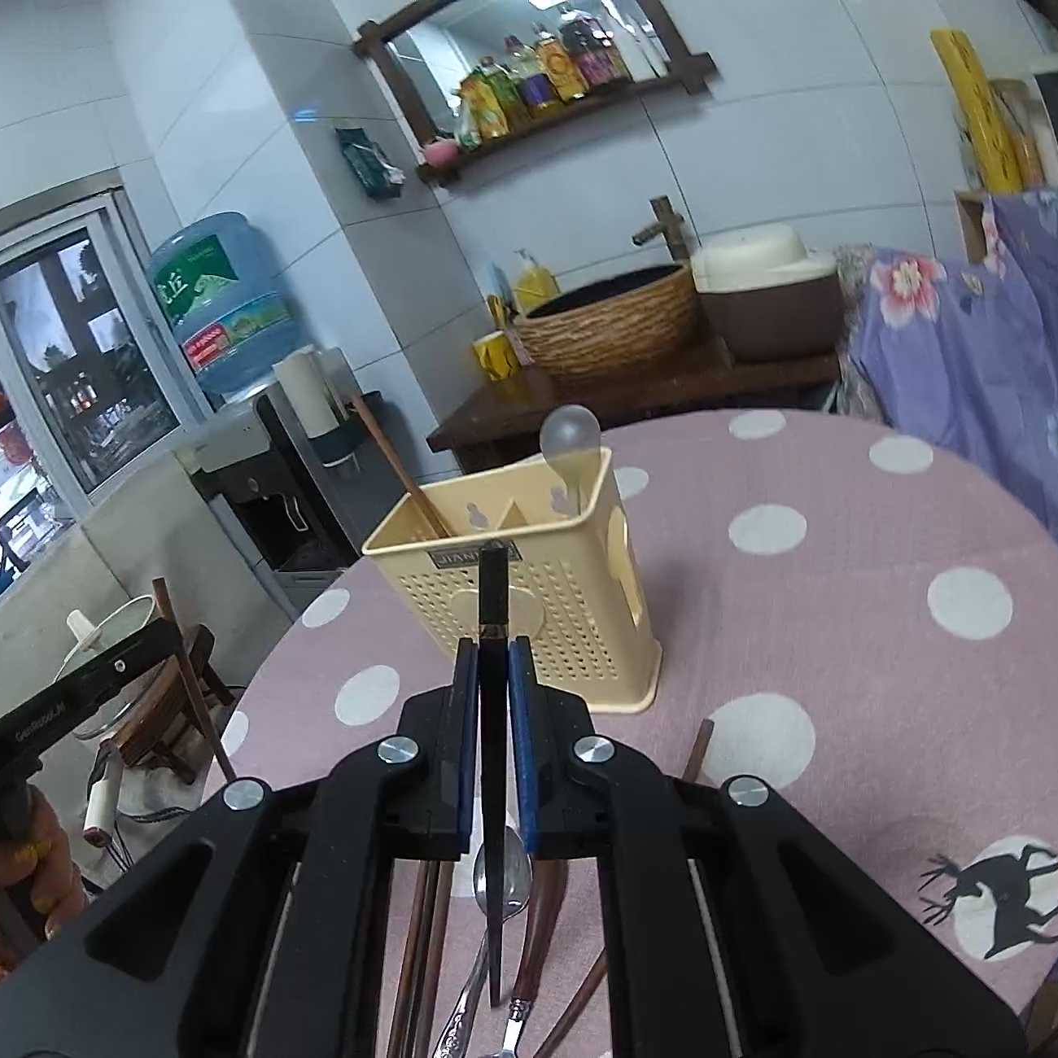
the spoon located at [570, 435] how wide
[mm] 31 mm
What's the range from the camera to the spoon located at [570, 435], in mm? 274 mm
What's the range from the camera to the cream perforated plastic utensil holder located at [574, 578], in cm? 24.4 cm
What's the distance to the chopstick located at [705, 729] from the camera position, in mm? 261 mm
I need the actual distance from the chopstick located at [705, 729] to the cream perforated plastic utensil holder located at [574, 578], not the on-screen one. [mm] 130 mm
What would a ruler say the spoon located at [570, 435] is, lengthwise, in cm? 5.9 cm
